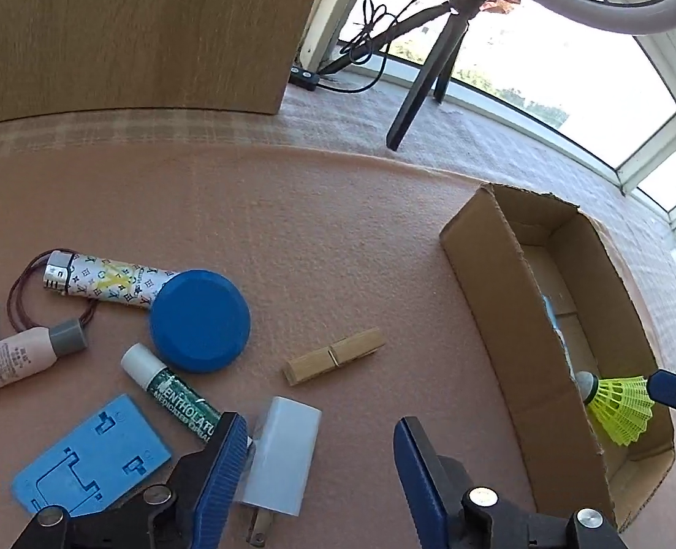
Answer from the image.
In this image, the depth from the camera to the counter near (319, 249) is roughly 24.2 cm.
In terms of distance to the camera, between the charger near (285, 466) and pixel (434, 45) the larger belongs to pixel (434, 45).
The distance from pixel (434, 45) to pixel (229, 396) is 35.1 cm.
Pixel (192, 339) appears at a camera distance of 16.2 cm.
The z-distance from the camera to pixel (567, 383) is 18.6 cm.
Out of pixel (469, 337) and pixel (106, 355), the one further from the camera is pixel (469, 337).
